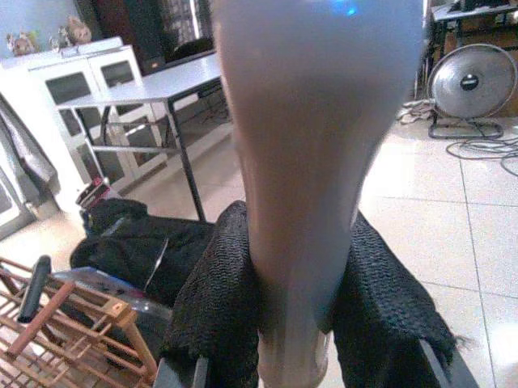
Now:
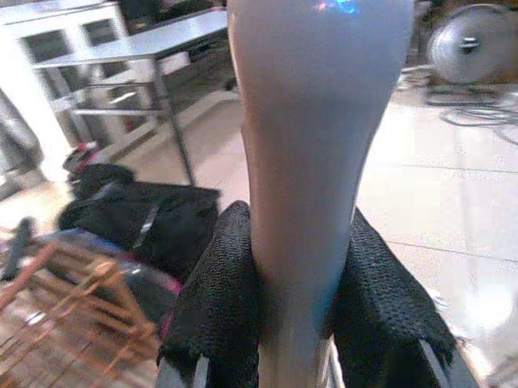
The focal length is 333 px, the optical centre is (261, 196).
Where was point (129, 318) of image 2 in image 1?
[140, 358]
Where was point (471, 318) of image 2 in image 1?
[484, 359]
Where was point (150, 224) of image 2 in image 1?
[160, 260]
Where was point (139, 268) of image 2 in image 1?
[149, 305]
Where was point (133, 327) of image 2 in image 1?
[144, 367]
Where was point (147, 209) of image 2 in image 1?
[158, 245]
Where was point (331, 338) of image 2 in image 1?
on the gripper
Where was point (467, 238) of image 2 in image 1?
[476, 274]
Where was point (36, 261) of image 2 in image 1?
[54, 301]
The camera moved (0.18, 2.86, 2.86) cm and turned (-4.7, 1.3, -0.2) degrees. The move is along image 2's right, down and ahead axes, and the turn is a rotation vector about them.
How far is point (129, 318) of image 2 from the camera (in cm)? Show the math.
Match in image 1: (140, 358)
Lens distortion: small
Corrected for the turn = (140, 358) rotated by (4.7, -1.3, 0.2) degrees = (135, 326)
Shift in y = 326 − 318 = 8 px, too small to triangulate
Estimated depth ≈ 65.6 cm
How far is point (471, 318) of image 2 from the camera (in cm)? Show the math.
Match in image 1: (484, 359)
Lens distortion: small
Corrected for the turn = (484, 359) rotated by (4.7, -1.3, 0.2) degrees = (465, 325)
Shift in y = 325 − 318 = 7 px, too small to triangulate
Estimated depth ≈ 86.7 cm
